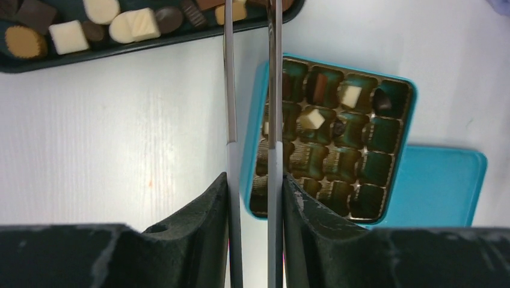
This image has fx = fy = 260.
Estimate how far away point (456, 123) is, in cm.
38.4
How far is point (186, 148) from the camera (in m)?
0.316
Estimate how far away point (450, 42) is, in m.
0.357
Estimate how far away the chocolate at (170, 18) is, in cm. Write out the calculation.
True size ≈ 2.7 cm
Edges: (157, 22), (182, 15)
Size in pixels = √((182 - 157)² + (22 - 15)²) = 26 px
Distance = focal length × true size / size in pixels = 260 × 2.7 / 26 = 27.0 cm
